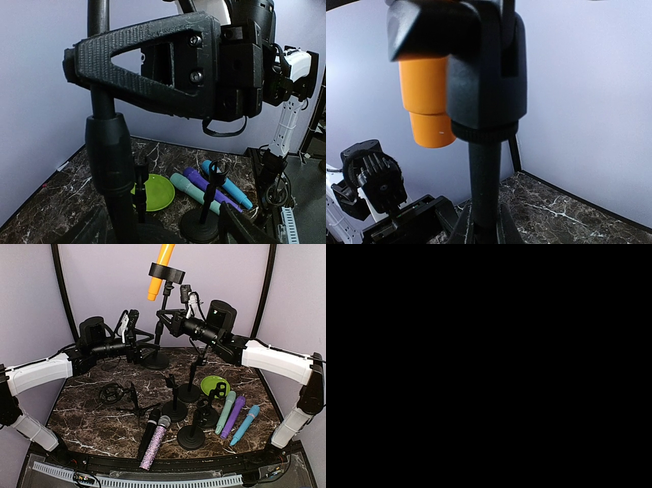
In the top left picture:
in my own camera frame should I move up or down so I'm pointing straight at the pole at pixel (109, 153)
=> up
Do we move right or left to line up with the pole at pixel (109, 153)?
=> left
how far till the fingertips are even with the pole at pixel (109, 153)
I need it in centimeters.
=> 0.7
